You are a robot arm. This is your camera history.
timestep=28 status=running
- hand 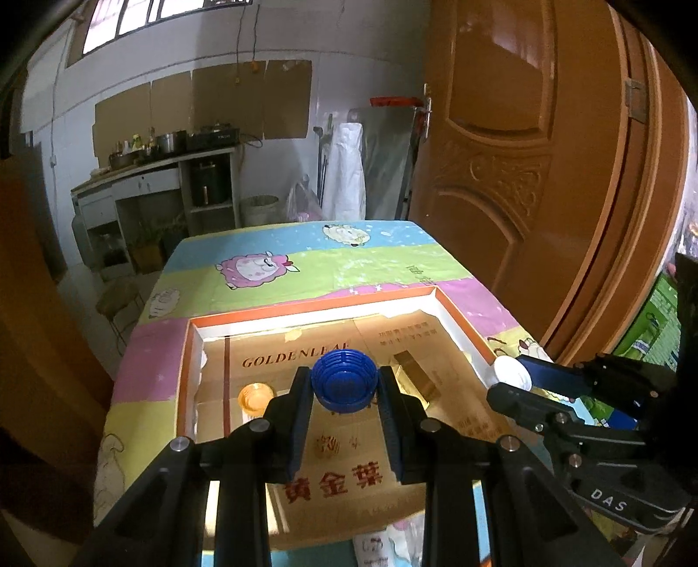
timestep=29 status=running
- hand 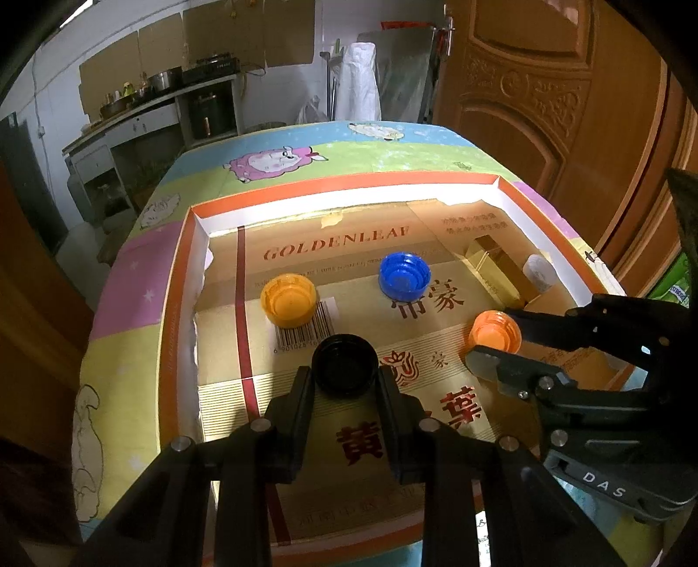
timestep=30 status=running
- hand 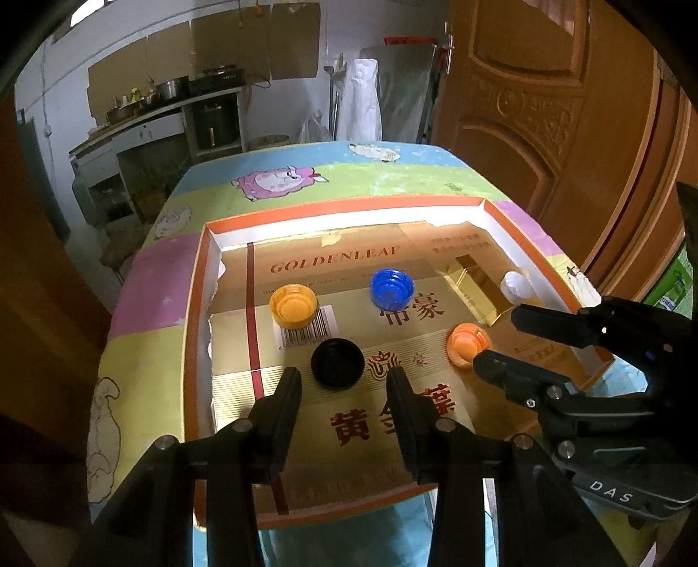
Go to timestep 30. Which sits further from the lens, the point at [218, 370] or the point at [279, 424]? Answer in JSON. {"estimate": "point at [218, 370]"}
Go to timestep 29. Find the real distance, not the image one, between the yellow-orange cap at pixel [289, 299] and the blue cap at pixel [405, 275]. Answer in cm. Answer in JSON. {"estimate_cm": 7}
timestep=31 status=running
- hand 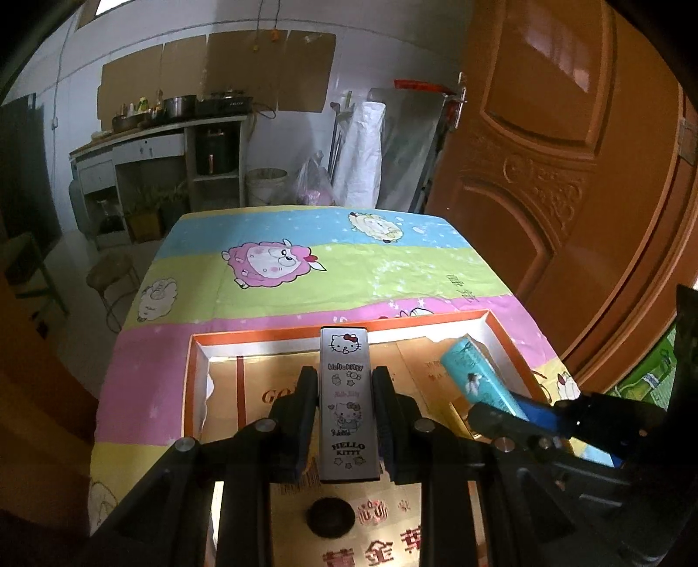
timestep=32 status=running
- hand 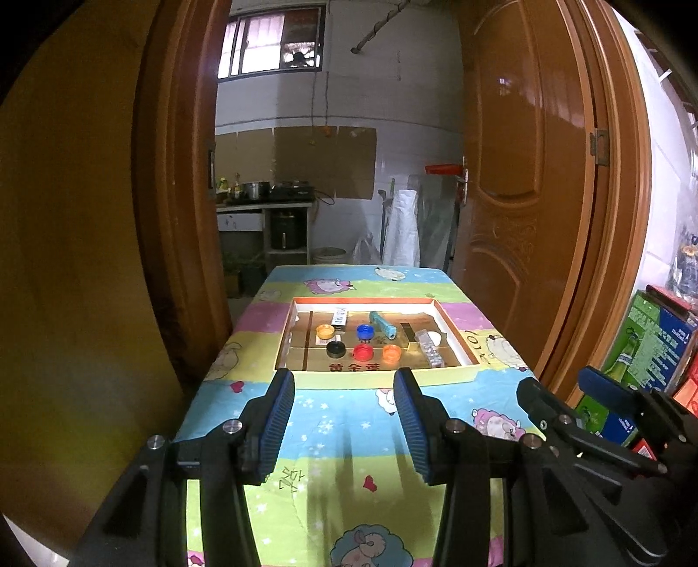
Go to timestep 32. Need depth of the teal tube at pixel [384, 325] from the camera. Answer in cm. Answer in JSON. {"estimate_cm": 46}
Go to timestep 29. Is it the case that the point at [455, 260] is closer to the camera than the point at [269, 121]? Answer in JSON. {"estimate": true}
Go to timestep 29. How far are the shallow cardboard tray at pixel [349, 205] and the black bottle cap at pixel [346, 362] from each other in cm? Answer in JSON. {"estimate_cm": 15}
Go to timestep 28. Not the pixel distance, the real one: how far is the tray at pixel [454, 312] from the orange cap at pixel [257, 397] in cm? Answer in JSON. {"estimate_cm": 23}
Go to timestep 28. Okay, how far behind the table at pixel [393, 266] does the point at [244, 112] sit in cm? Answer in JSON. {"estimate_cm": 103}
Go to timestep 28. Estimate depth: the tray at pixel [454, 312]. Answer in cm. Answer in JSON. {"estimate_cm": 30}
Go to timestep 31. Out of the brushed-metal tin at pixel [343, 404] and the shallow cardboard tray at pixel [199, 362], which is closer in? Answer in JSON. {"estimate": "brushed-metal tin"}
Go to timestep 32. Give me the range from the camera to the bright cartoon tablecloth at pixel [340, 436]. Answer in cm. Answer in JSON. {"estimate_cm": 29}
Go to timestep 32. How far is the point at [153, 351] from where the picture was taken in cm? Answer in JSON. {"estimate_cm": 25}
